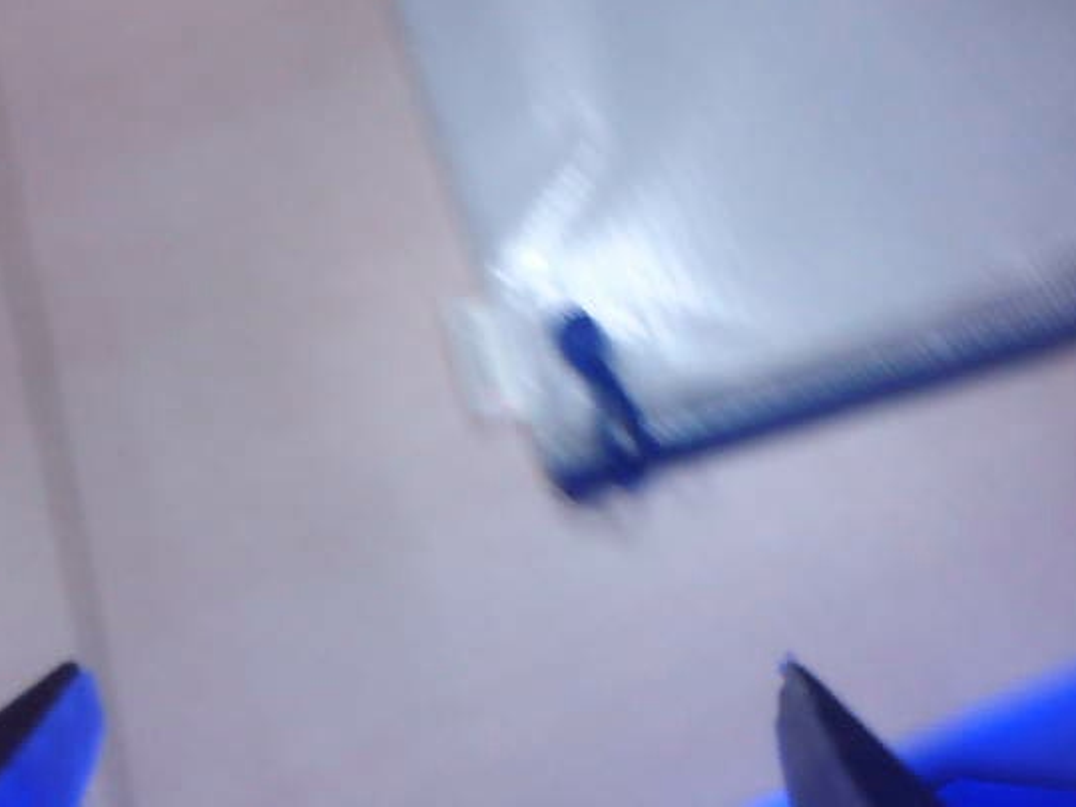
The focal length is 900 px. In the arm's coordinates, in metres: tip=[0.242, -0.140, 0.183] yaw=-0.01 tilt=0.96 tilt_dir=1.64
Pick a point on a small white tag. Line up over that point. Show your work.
Small white tag: at (491, 367)
Where the gripper would land: (537, 740)
Gap right in the image ≈ -0.016 m
Gap up in the image ≈ 0.109 m
Image right, in the arm's axes = (cos(yaw), sin(yaw)) = (cos(-0.01), sin(-0.01)) = (1.000, -0.010)
Image up, in the arm's axes = (-sin(yaw), cos(yaw)) = (0.010, 1.000)
Move = gap right × image right + gap up × image up = -0.016 × (1.000, -0.010) + 0.109 × (0.010, 1.000) = (-0.015, 0.109) m
New position = tip + move = (0.242, -0.140) + (-0.015, 0.109) = (0.227, -0.031) m
Distance to move = √((-0.015)² + 0.109²) = 0.110 m
Already lined up (within 0.02 m)? 0.110 ≥ 0.02, so no
